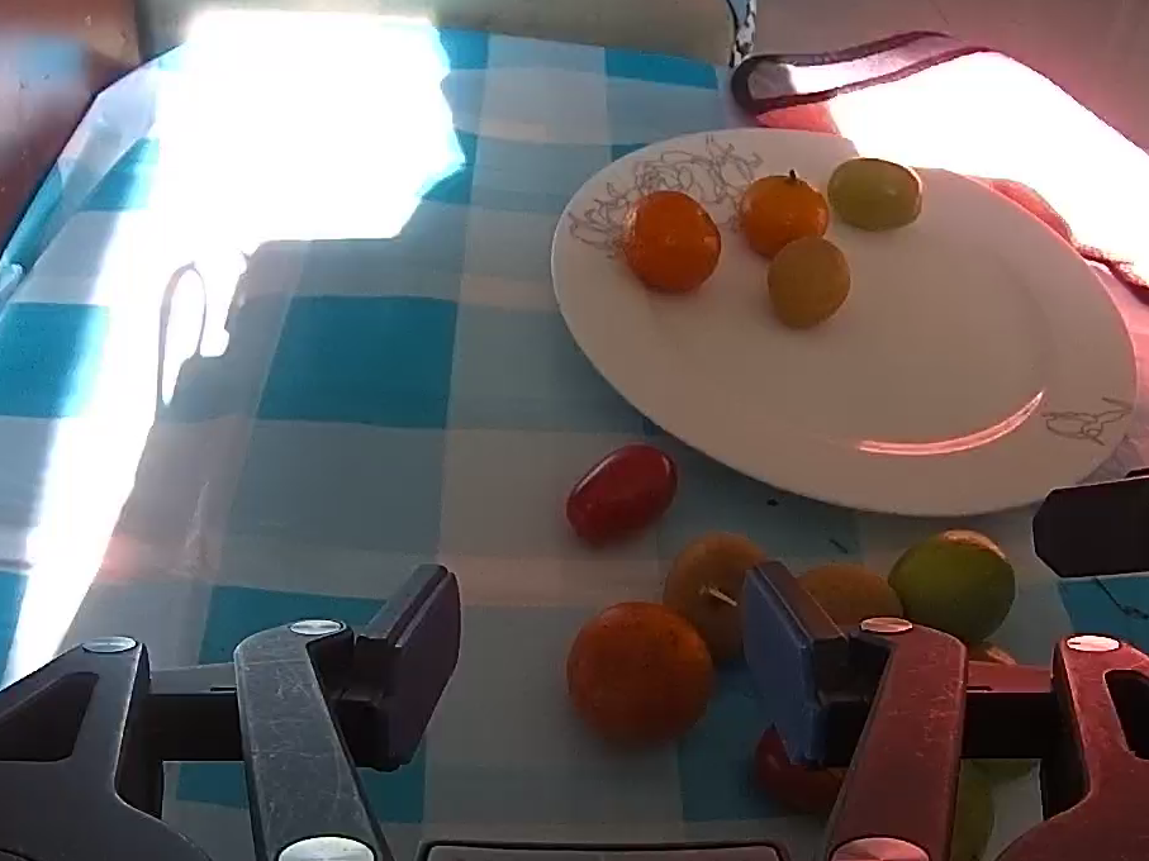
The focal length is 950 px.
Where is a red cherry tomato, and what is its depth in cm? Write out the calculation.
Location: (621, 491)
Edges: (575, 537), (669, 455)
Span in the image = √((669 − 575)² + (537 − 455)²) = 125 px
Real span ≈ 3.2 cm
Depth = focal length × real span ÷ span in the image = 950 × 3.2 ÷ 125 = 24.3 cm
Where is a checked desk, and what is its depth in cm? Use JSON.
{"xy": [352, 371], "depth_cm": 27.5}
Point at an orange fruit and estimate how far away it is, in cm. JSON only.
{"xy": [640, 671], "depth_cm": 18.9}
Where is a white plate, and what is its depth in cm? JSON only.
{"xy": [922, 371], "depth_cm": 29.2}
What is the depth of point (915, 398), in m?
0.283
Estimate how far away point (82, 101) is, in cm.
37.0
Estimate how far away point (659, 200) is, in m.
0.301
